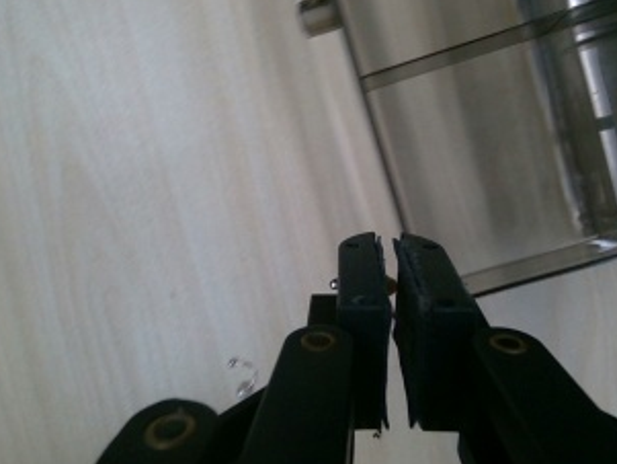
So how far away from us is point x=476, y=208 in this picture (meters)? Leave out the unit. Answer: 0.182
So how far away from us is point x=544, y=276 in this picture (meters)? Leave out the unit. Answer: 0.183
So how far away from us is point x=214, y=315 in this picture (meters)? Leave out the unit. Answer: 0.186
